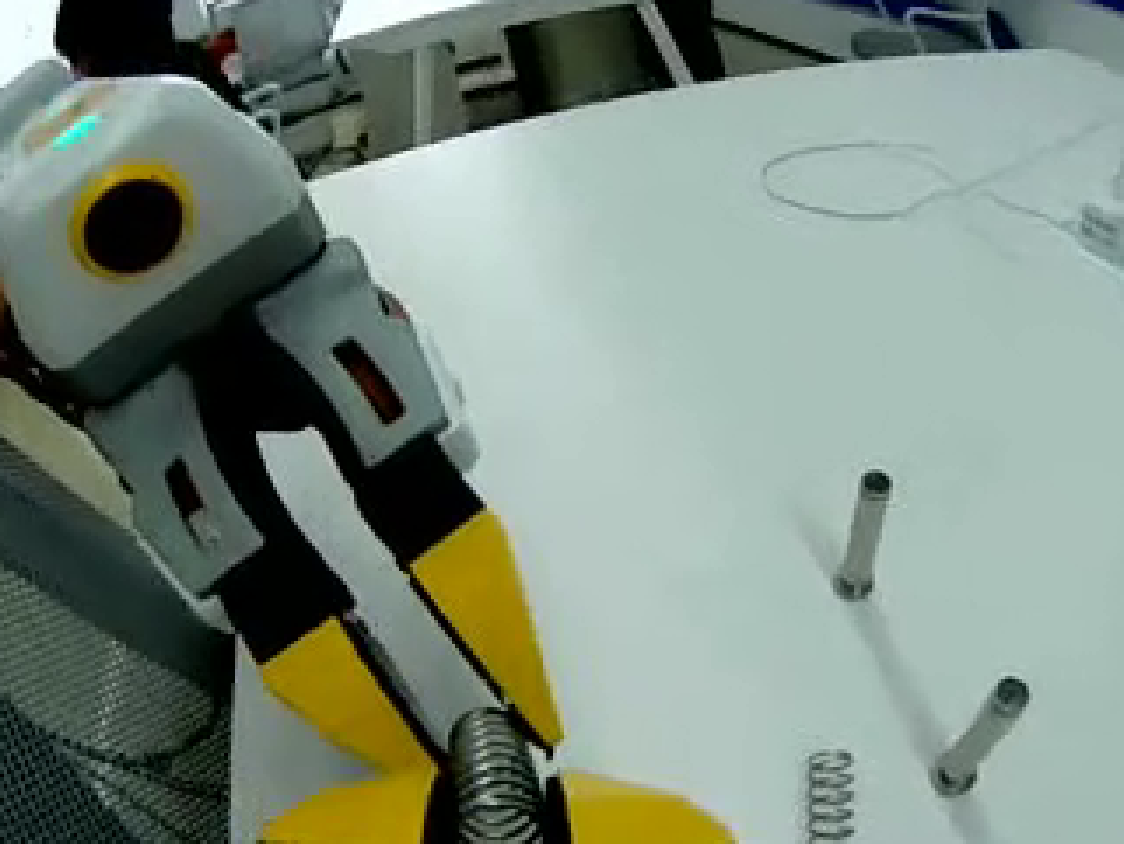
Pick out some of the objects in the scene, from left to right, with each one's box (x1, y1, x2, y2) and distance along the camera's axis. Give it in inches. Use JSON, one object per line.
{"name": "metal pin", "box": [833, 469, 893, 599], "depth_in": 9.8}
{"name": "metal pin", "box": [931, 676, 1029, 795], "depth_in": 7.3}

